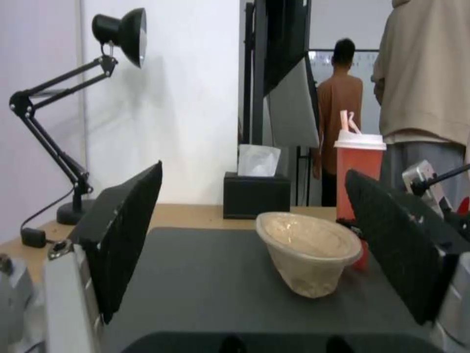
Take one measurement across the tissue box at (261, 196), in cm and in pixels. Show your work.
Real size ≈ 19.1 cm
Endpoints: (224, 195), (290, 197)
Apparent size = √((290 − 224)² + (197 − 195)²) = 66 px
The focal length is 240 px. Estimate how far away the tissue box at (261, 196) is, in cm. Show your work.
Depth = focal length × real size / apparent size = 240 × 19.1 / 66 = 69.5 cm
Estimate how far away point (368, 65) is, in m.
2.58
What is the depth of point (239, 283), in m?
0.39
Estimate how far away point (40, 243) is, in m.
0.50
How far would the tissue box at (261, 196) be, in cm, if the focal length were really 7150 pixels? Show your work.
Depth = focal length × real size / apparent size = 7150 × 19.1 / 66 = 2069.2 cm
